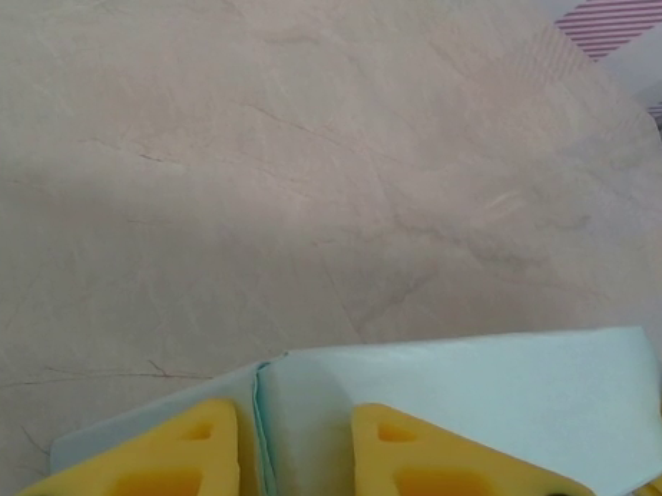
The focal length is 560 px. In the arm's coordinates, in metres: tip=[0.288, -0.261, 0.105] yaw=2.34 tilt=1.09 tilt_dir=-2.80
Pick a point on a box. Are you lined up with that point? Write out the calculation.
Box: pixel (486, 396)
Where the gripper would land, going straight down: (84, 472)
Error right in the picture ≈ 0.044 m
Error up in the picture ≈ 0.011 m
Picture right, in the arm's axes = (cos(yaw), sin(yaw)) = (cos(2.34), sin(2.34)) = (-0.696, 0.718)
Picture up, in the arm's axes = (-sin(yaw), cos(yaw)) = (-0.718, -0.696)
Move = error right × picture right + error up × picture up = 0.044 × (-0.696, 0.718) + 0.011 × (-0.718, -0.696) = (-0.039, 0.024) m
New position = tip + move = (0.288, -0.261) + (-0.039, 0.024) = (0.249, -0.237) m
Distance to move = √((-0.039)² + 0.024²) = 0.046 m
Lined up (within 0.02 m)? 0.046 ≥ 0.02, so no
